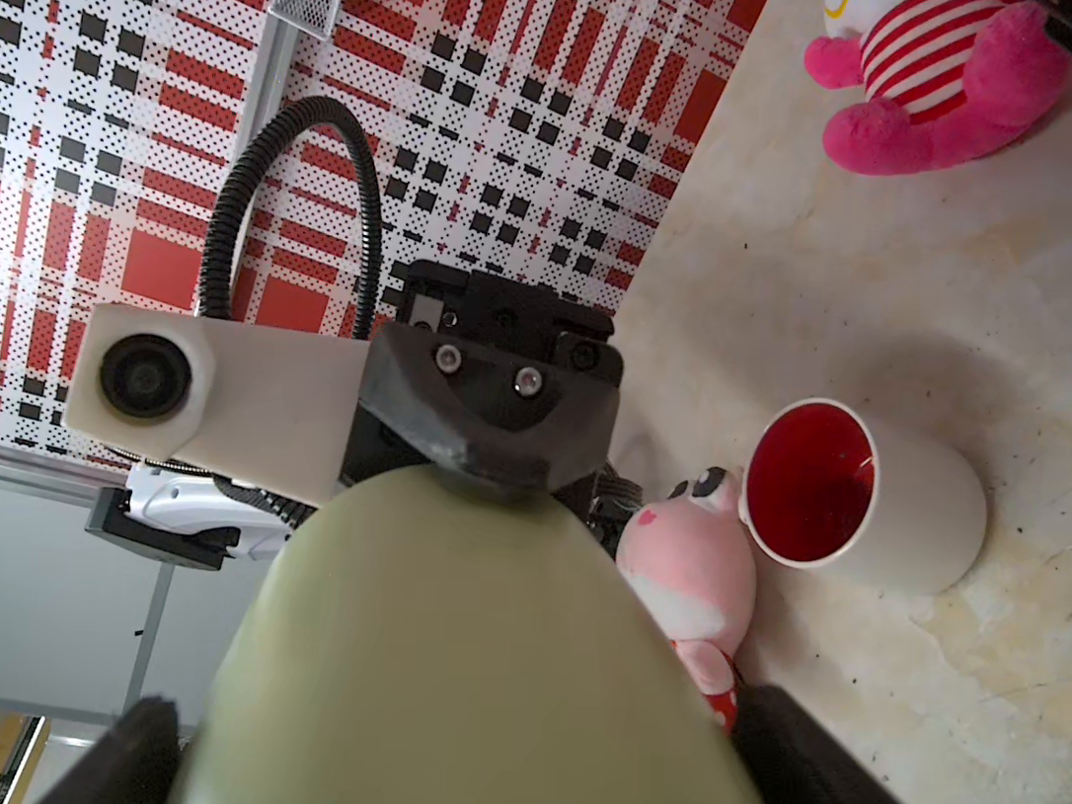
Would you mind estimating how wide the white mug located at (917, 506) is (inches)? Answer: Around 2.8 inches across.
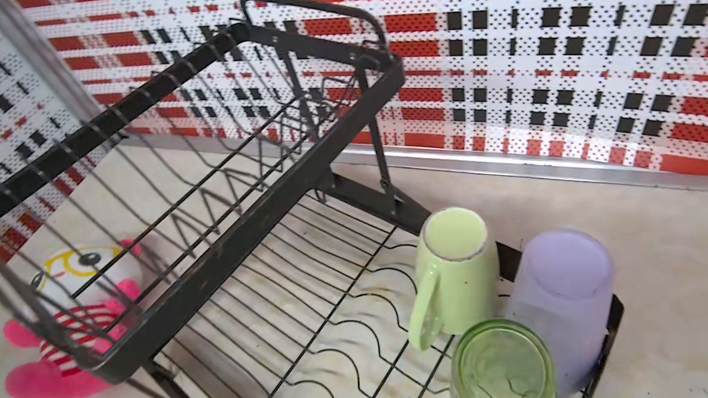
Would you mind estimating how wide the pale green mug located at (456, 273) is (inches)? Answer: Around 3.0 inches across.
